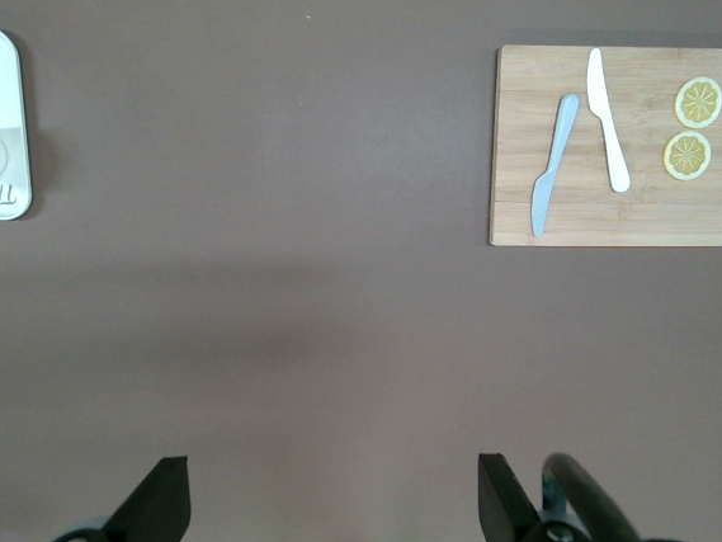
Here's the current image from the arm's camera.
- What distance is the point at <556, 296> from the camera at? No need to be exact.
- Approximately 644 millimetres
- What distance is the point at <249, 437> from the camera at? No need to be exact.
- Approximately 666 millimetres
- What distance is the point at <159, 326> from the camera at? No need to be exact.
- Approximately 640 millimetres
- What distance is the point at <39, 540> from the camera at? No need to be exact.
- Approximately 684 millimetres
- What distance is the point at <418, 144> from the camera at? No need to be exact.
- Approximately 610 millimetres
